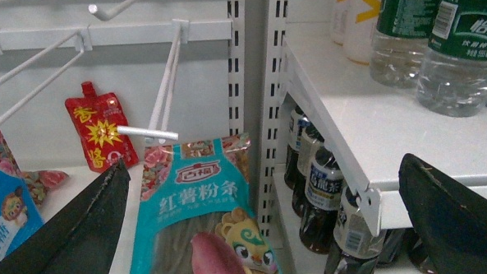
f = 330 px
Question: Do I correct left or right to get aligned with the teal snack bag at x=3, y=217? Return JSON.
Answer: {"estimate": "left"}

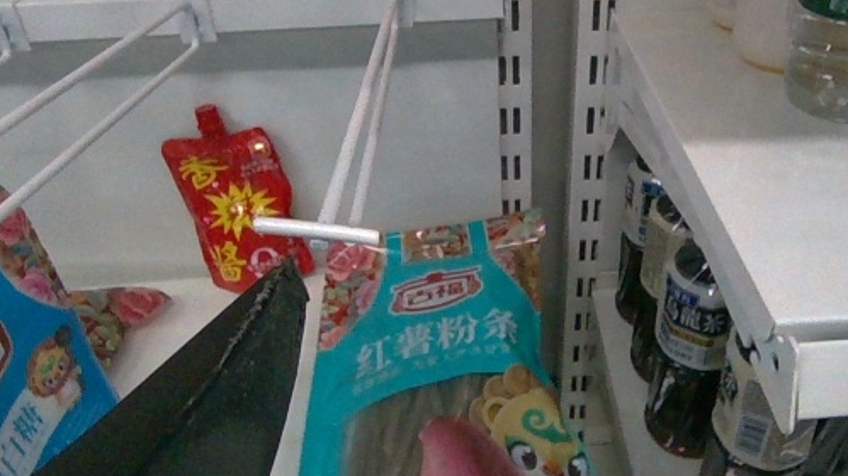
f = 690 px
Question: Do I correct left or right to get aligned with the teal snack bag at x=34, y=385? Return JSON.
Answer: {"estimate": "left"}

